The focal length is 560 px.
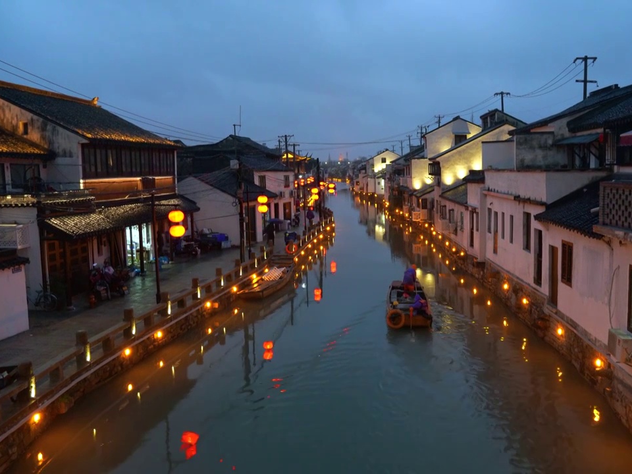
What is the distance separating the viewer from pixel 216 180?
3796cm

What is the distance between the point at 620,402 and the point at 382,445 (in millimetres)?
5147

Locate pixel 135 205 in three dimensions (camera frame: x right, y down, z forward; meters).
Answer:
(-8.19, -1.46, 26.28)

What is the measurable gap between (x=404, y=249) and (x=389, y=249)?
3.75 feet

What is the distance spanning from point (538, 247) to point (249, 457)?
38.3ft

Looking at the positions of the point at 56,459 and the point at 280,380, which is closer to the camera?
the point at 56,459

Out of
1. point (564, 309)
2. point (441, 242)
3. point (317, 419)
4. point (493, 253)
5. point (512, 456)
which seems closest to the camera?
point (512, 456)

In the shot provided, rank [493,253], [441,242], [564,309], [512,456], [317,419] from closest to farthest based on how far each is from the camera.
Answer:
[512,456] → [317,419] → [564,309] → [493,253] → [441,242]

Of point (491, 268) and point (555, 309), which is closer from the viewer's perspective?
point (555, 309)

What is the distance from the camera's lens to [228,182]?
38.3 m

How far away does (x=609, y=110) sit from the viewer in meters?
17.5

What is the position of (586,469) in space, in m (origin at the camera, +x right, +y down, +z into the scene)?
(5.05, 4.34, 10.21)

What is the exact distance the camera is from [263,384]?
15.3 metres

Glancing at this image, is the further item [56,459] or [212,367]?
[212,367]

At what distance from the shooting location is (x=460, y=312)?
22.2m

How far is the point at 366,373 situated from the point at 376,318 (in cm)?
593

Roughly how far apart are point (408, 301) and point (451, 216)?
18.5m

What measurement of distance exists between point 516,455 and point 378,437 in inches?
112

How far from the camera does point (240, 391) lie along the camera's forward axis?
15.0 metres

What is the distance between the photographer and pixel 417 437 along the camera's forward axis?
1185 cm

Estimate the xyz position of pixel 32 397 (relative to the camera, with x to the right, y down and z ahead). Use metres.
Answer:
(-5.71, 3.26, 11.76)

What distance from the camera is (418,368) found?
15892mm

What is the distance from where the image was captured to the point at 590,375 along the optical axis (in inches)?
537
